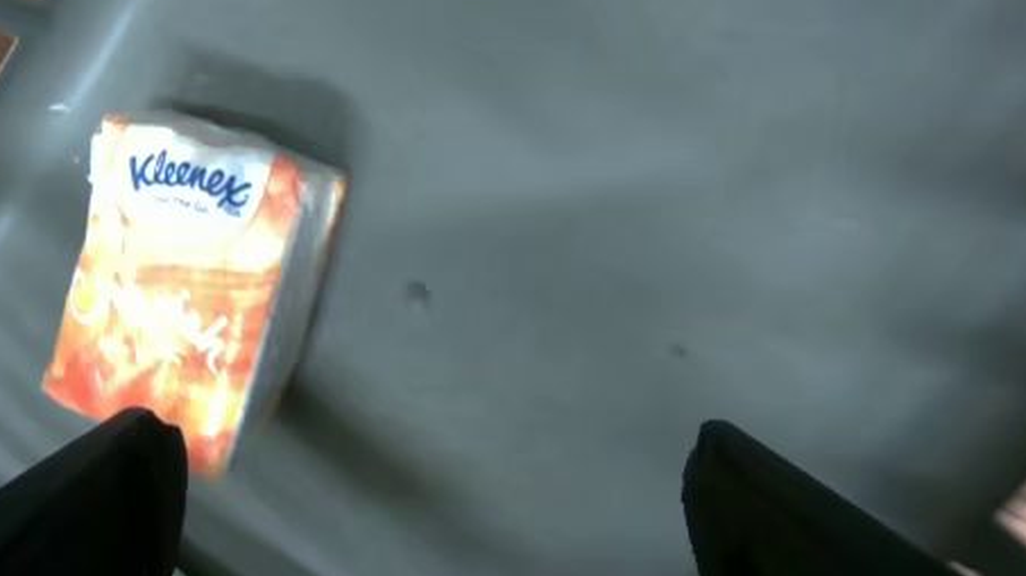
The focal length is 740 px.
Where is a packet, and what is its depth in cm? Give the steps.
Pixel: (211, 205)
Opposite edges: (78, 263), (307, 325)
Size in the image = √((307 − 78)² + (325 − 263)²) = 237 px
Real size ≈ 5.4 cm
Distance from the camera = focal length × real size / size in the image = 740 × 5.4 / 237 = 16.9 cm
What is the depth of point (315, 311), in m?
0.188
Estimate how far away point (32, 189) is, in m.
0.201
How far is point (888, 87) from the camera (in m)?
0.154
